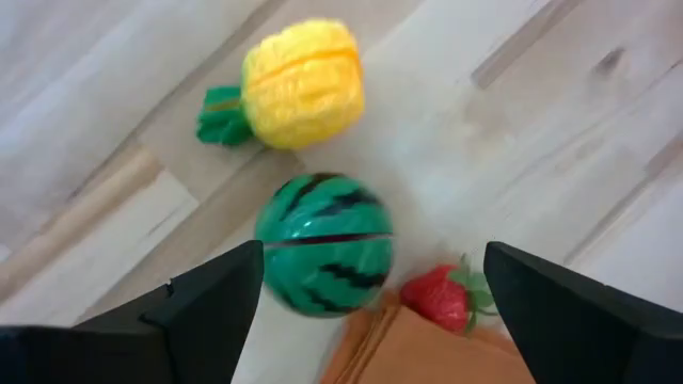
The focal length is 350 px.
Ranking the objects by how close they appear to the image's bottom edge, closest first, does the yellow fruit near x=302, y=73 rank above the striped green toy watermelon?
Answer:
no
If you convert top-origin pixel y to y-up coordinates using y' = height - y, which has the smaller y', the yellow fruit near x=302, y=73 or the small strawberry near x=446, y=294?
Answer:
the small strawberry
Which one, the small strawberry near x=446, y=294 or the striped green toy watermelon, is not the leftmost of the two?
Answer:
the small strawberry
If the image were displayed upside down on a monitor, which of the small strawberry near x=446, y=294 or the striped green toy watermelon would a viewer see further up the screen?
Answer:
the small strawberry
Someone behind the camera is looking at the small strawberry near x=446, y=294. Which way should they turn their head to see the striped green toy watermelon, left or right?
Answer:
left
